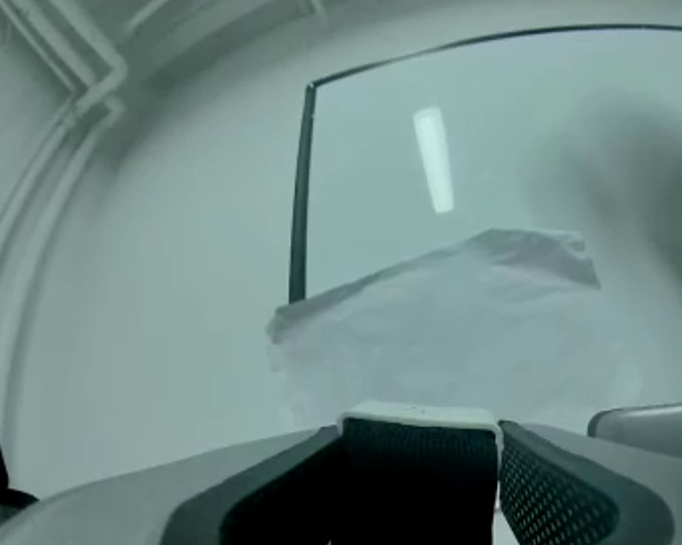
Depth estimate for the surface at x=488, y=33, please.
Estimated at 0.940 m.
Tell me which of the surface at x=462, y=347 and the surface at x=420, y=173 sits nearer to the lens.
The surface at x=462, y=347, it seems.
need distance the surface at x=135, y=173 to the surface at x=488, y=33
Straight line: 1.861 m.
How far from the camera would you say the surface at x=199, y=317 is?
Roughly 0.864 m from the viewpoint.
